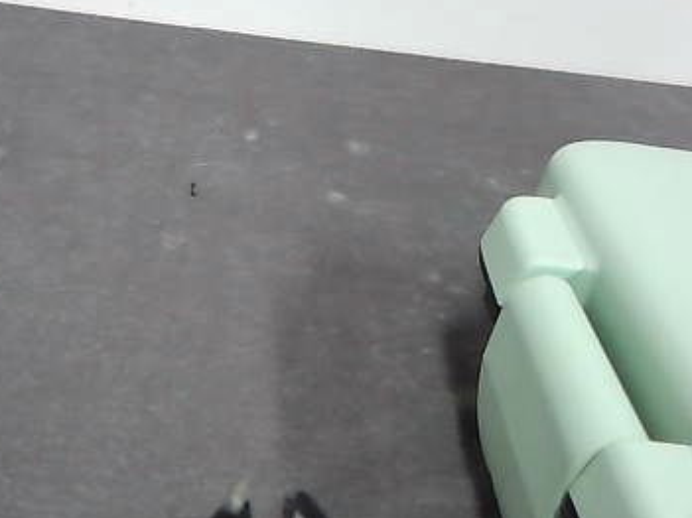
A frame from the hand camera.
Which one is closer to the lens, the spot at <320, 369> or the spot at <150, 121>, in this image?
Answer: spot at <320, 369>
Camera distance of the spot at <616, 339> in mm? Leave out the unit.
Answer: 259
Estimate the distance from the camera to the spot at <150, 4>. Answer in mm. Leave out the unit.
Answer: 685
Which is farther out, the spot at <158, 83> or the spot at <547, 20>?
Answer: spot at <547, 20>
